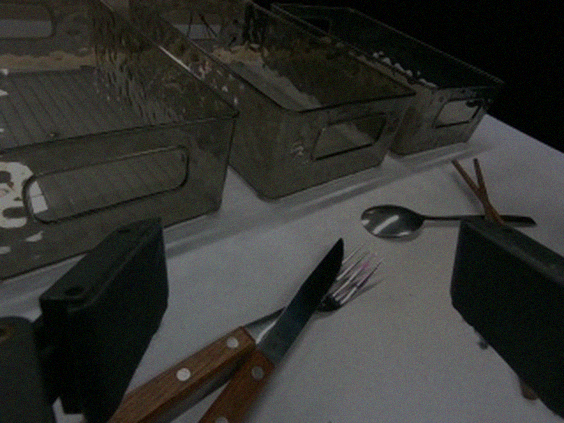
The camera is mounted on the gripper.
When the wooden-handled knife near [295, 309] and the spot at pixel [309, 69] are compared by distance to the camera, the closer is the wooden-handled knife near [295, 309].
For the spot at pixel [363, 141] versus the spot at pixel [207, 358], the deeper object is the spot at pixel [363, 141].
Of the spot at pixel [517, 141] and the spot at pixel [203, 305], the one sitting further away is the spot at pixel [517, 141].
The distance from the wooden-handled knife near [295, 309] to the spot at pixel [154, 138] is 12cm.
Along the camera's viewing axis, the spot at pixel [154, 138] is 20cm out.
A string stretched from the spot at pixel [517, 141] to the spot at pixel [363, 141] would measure 27cm.
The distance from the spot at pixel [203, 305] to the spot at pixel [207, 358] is 4cm.
